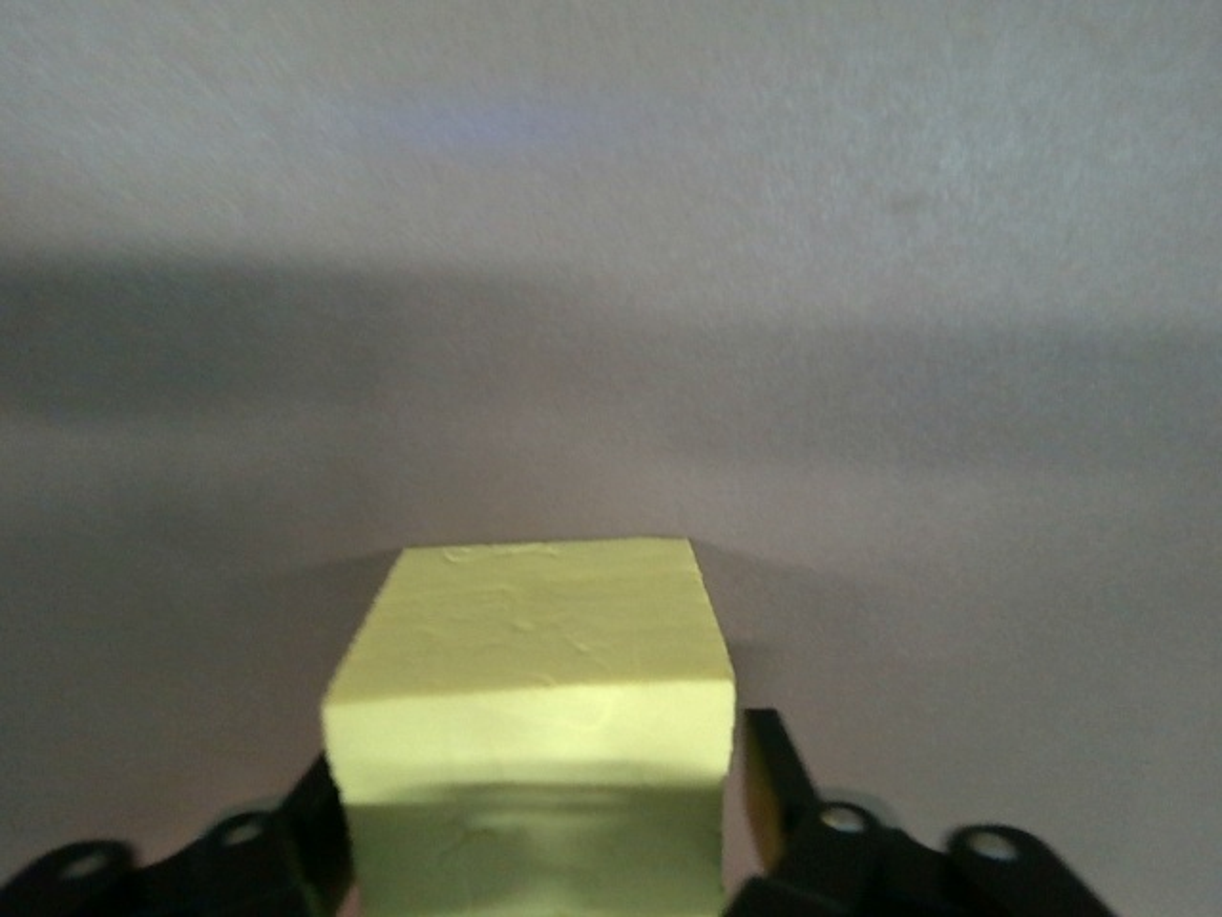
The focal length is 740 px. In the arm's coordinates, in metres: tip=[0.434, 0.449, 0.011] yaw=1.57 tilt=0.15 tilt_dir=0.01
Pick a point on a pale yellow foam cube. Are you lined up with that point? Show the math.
Pale yellow foam cube: at (535, 765)
Where the gripper would land: (566, 730)
Offset right in the image ≈ -0.002 m
Offset up in the image ≈ 0.026 m, ignoring height (the point only appears below the landing spot because of the viewpoint)
Image right, in the arm's axes = (cos(yaw), sin(yaw)) = (cos(1.57), sin(1.57)) = (0.001, 1.000)
Image up, in the arm's axes = (-sin(yaw), cos(yaw)) = (-1.000, 0.001)
Move = offset right × image right + offset up × image up = -0.002 × (0.001, 1.000) + 0.026 × (-1.000, 0.001) = (-0.026, -0.002) m
Target = tip + move = (0.434, 0.449) + (-0.026, -0.002) = (0.408, 0.447) m
Distance to move = √((-0.026)² + (-0.002)²) = 0.026 m
Lined up (within 0.02 m)? 0.026 ≥ 0.02, so no
